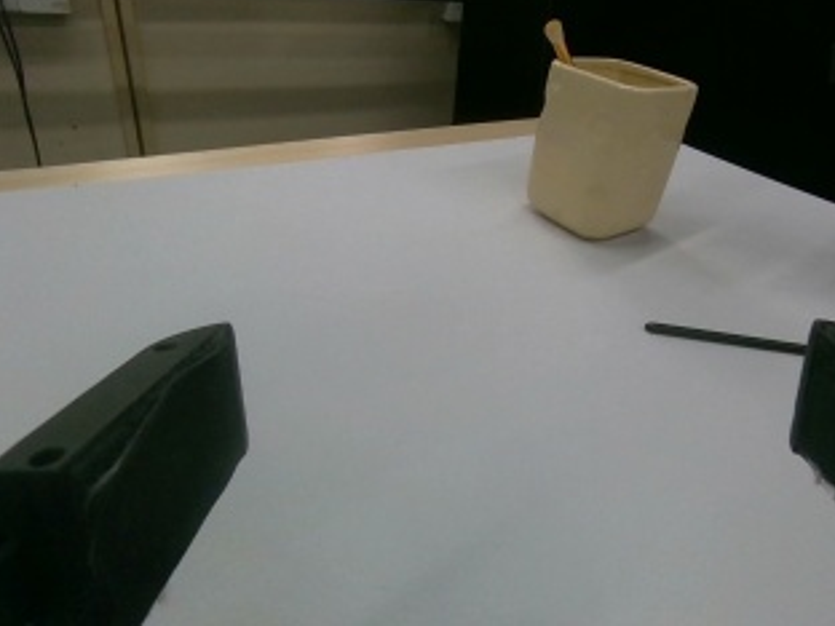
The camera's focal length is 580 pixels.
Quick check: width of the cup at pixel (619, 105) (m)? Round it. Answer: The physical width of the cup at pixel (619, 105) comes out to 0.10 m.
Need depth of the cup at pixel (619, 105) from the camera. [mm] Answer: In camera coordinates, the cup at pixel (619, 105) has a depth of 365 mm.
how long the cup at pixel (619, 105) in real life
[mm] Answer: The longest visible dimension of the cup at pixel (619, 105) is 138 mm.
